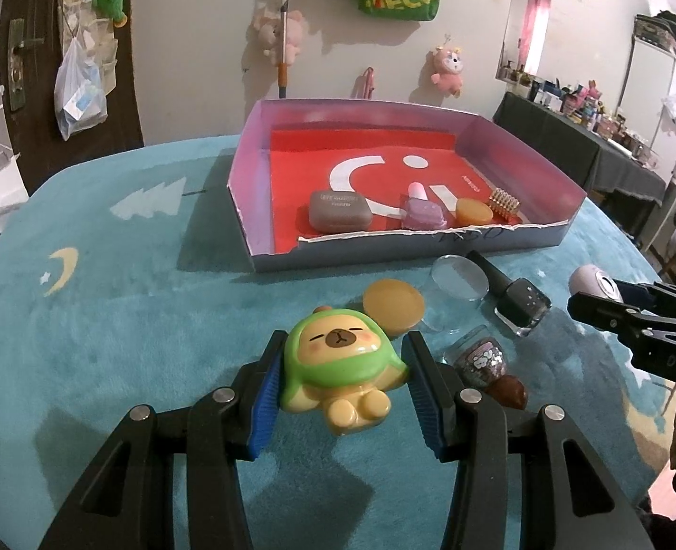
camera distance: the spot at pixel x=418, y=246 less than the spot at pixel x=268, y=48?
yes
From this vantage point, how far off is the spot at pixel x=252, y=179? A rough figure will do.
Depth: 228 mm.
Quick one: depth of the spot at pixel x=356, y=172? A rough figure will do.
Somewhere near 311 mm.
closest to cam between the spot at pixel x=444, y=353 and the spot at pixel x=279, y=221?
That would be the spot at pixel x=444, y=353.
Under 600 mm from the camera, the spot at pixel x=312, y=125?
yes
